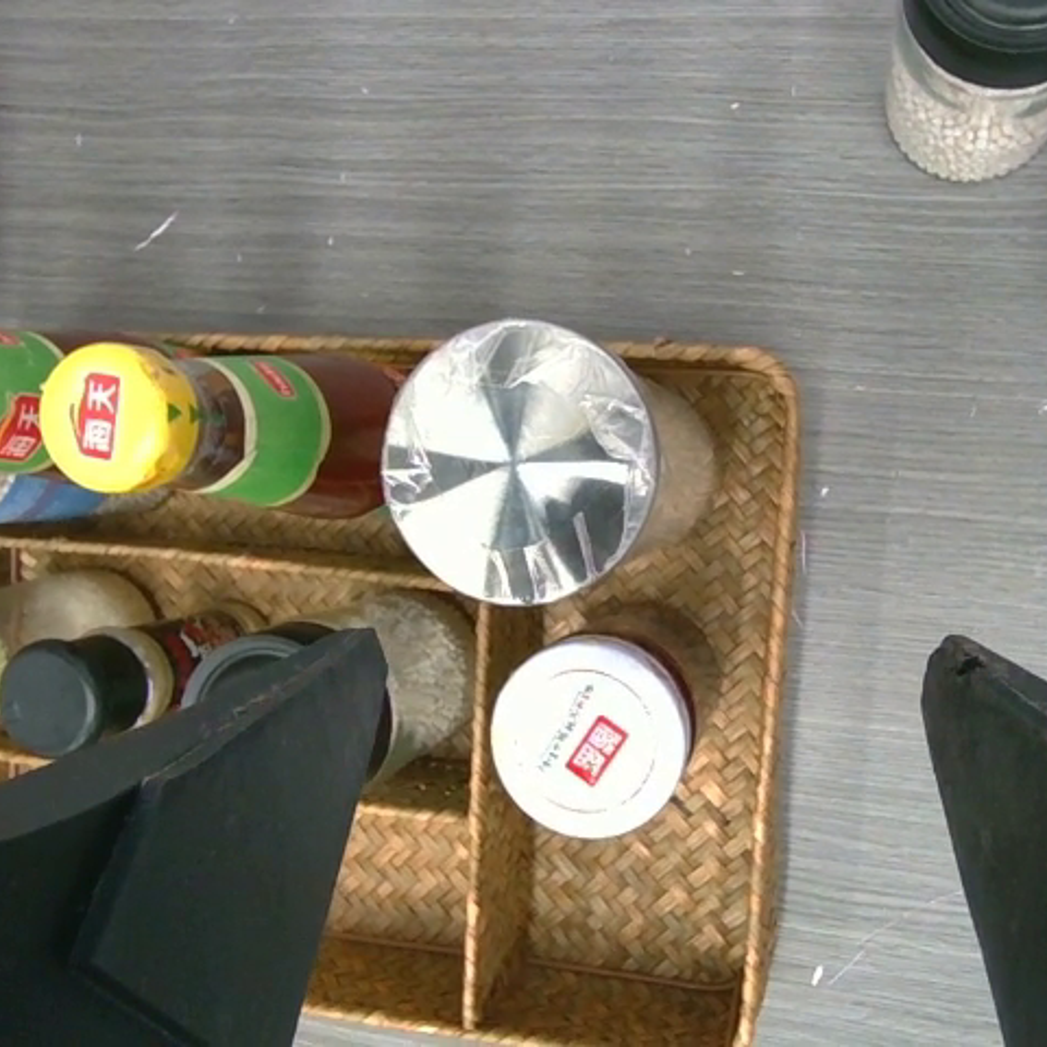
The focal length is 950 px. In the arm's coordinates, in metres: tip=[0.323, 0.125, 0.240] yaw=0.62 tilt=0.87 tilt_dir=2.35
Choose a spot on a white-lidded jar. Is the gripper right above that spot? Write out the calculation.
White-lidded jar: pixel (594, 707)
Going straight down, the gripper lands at: (756, 573)
Gap right in the picture ≈ -0.042 m
Gap up in the picture ≈ -0.036 m
Picture right, in the arm's axes = (cos(yaw), sin(yaw)) = (cos(0.62), sin(0.62)) = (0.814, 0.581)
Picture up, in the arm's axes = (-sin(yaw), cos(yaw)) = (-0.581, 0.814)
Move = gap right · picture right + gap up · picture up = -0.042 · (0.814, 0.581) + (-0.036) · (-0.581, 0.814) = (-0.013, -0.054) m
Target = tip + move = (0.323, 0.125) + (-0.013, -0.054) = (0.310, 0.071) m
Length of the move = √((-0.013)² + (-0.054)²) = 0.056 m
Lined up (within 0.02 m)? 0.056 ≥ 0.02, so no
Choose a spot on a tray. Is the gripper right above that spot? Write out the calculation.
Tray: pixel (515, 936)
Going straight down, the gripper lands at: (756, 573)
Gap right in the picture ≈ -0.097 m
Gap up in the picture ≈ -0.150 m
Picture right, in the arm's axes = (cos(yaw), sin(yaw)) = (cos(0.62), sin(0.62)) = (0.814, 0.581)
Picture up, in the arm's axes = (-sin(yaw), cos(yaw)) = (-0.581, 0.814)
Move = gap right · picture right + gap up · picture up = -0.097 · (0.814, 0.581) + (-0.150) · (-0.581, 0.814) = (0.008, -0.178) m
Target = tip + move = (0.323, 0.125) + (0.008, -0.178) = (0.331, -0.053) m
Length of the move = √(0.008² + (-0.178)²) = 0.178 m
Lined up (within 0.02 m)? 0.178 ≥ 0.02, so no
